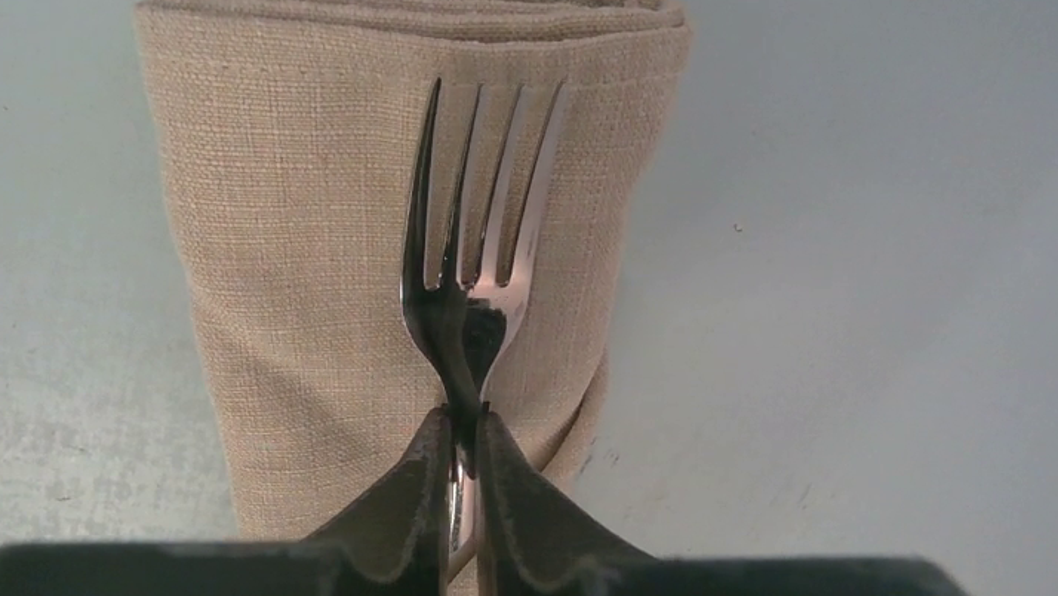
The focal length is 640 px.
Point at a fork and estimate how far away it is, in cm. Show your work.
Pixel: (463, 312)
Opposite edges: (404, 310), (516, 332)
Apparent size = sqrt((516 - 404)^2 + (332 - 310)^2) = 114 px
Actual size: about 2.7 cm
Distance from the camera = focal length * actual size / apparent size = 640 * 2.7 / 114 = 15.2 cm
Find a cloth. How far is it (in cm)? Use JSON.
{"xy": [288, 71], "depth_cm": 12.3}
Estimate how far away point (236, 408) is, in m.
0.155
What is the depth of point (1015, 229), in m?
0.193
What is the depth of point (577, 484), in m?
0.202
